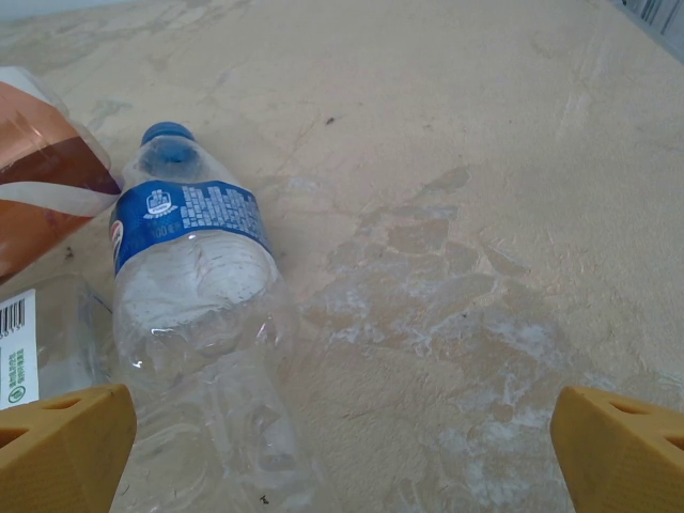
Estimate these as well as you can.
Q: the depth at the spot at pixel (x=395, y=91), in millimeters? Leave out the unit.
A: 272
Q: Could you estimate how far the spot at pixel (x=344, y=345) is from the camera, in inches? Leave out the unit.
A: 6.7
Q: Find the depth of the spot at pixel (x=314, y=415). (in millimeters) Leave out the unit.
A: 154
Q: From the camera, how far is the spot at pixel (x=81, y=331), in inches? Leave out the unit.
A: 5.6
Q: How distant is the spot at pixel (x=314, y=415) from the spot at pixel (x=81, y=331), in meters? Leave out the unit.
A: 0.086
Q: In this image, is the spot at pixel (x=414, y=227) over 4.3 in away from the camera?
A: yes
